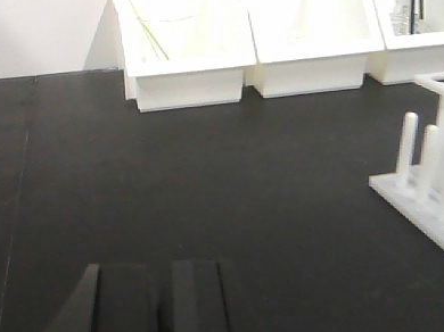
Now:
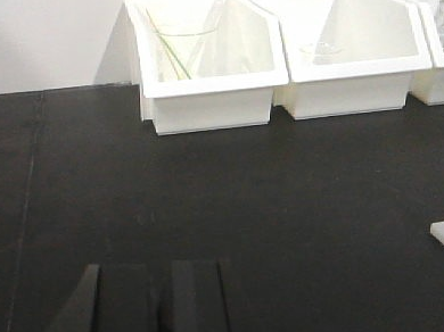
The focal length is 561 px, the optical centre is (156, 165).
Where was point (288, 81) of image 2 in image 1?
[256, 62]
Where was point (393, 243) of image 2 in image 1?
[337, 194]
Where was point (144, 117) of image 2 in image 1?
[128, 97]
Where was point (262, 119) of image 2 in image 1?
[234, 98]
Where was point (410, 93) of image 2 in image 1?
[367, 74]
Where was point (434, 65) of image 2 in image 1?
[385, 47]
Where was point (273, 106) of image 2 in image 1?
[245, 86]
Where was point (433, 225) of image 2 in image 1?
[370, 178]
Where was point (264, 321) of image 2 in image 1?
[224, 252]
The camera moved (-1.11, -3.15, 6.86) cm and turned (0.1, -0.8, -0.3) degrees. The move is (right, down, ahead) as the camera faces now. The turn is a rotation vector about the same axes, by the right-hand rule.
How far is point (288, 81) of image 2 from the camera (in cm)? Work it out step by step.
In image 1: (256, 62)
Lens distortion: small
Corrected for the turn = (256, 62) rotated by (-0.1, 0.8, 0.3) degrees = (265, 63)
Shift in x = 265 - 288 = -23 px
Pixels from centre = 265 - 156 = 109 px
Depth = (focal length * move right - pixels from centre * move ahead) / shift = (561 * (-1.11) - 109 * 6.86) / (-23) = (-622.71 - 747.74) / (-23) = -1370.45 / (-23) = 59.6 cm
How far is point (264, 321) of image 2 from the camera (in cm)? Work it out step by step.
In image 1: (224, 252)
Lens distortion: small
Corrected for the turn = (224, 252) rotated by (-0.1, 0.8, 0.3) degrees = (232, 254)
Shift in y = 254 - 321 = -67 px
Pixels from centre = 254 - 165 = 89 px
Depth = (focal length * move down - pixels from centre * move ahead) / shift = (561 * (-3.15) - 89 * 6.86) / (-67) = (-1767.15 - 610.54) / (-67) = -2377.69 / (-67) = 35.5 cm
